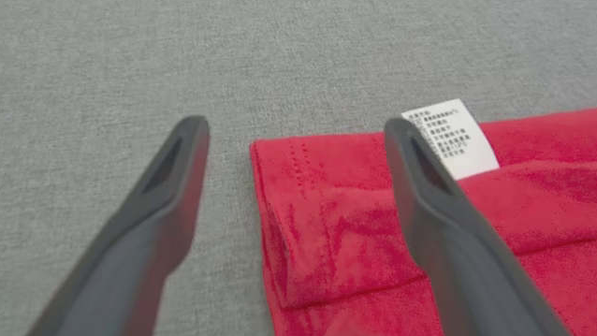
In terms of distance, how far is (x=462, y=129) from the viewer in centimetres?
17.0

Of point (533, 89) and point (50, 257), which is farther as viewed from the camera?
point (533, 89)

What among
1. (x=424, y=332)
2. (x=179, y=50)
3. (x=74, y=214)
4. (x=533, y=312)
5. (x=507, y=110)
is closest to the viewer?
(x=533, y=312)

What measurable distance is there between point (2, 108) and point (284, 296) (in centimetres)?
15.2

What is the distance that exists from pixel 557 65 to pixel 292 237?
6.79 inches

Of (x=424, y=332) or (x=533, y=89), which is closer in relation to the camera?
(x=424, y=332)

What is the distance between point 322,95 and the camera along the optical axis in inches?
8.21

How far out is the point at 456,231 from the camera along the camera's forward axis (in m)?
0.07

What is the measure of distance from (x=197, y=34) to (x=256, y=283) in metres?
0.14

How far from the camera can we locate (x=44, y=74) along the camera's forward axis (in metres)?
0.22

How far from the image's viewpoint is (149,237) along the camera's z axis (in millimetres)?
76

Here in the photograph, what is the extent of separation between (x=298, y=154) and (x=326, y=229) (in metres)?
0.03

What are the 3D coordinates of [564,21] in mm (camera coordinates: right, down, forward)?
(155, -85, 254)

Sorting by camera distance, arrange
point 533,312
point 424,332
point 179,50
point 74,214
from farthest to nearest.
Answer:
point 179,50
point 74,214
point 424,332
point 533,312

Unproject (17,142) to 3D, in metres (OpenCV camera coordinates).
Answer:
(-0.114, -0.010, 0.189)

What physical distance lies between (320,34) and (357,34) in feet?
0.07

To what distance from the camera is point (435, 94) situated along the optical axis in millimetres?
210

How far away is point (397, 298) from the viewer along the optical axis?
15.1 cm

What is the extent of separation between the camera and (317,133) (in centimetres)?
19.4

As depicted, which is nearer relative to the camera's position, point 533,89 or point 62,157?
point 62,157

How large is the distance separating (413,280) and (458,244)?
83 mm

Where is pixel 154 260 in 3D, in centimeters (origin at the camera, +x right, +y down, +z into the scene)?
(-2.3, 1.5, 7.6)

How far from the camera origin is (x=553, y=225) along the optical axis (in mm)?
160
